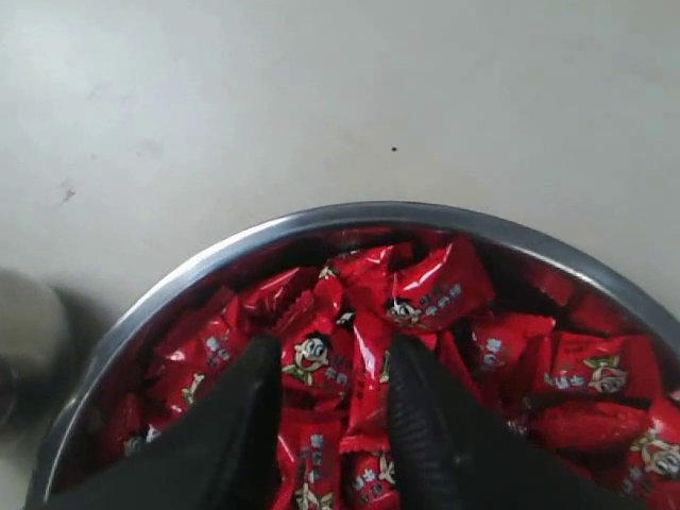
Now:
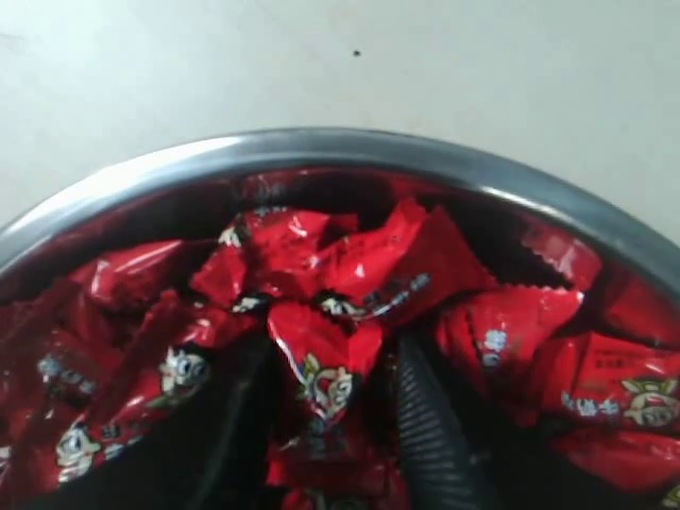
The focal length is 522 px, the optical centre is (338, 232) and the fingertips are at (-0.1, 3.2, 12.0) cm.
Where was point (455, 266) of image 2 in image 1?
[477, 281]
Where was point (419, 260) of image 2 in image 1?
[454, 274]
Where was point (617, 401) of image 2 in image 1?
[582, 375]
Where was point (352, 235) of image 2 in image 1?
[407, 262]
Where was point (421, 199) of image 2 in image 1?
[449, 240]
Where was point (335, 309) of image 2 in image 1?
[400, 311]
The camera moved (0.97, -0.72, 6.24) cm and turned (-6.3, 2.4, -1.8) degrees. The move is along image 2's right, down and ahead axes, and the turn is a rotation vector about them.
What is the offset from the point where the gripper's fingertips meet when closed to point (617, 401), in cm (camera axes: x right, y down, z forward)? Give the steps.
In image 1: (582, 375)
Lens distortion: small
Without the rotation = (582, 375) rotated by (6.3, -2.4, 1.8) degrees = (547, 320)
Disparity in y = 320 - 401 = -81 px
Pixels from centre = 320 - 232 = 88 px
Depth = (focal length × move down - pixels from centre × move ahead) / disparity = (522 × (-0.72) - 88 × 6.24) / (-81) = (-375.84 - 549.12) / (-81) = -924.96 / (-81) = 11.4 cm
Right of the camera = (x - centre x) × depth / focal length = (617 - 338) × 11.4 / 522 = 6.1 cm
Down from the camera = (y - centre y) × depth / focal length = (401 - 232) × 11.4 / 522 = 3.7 cm
From the fingertips = (right, down, depth) - fingertips = (6.1, 3.7, 11.4) - (-0.1, 3.2, 12.0) = (6.2, 0.5, -0.6) cm
Would the fingertips close on that exact spot? no
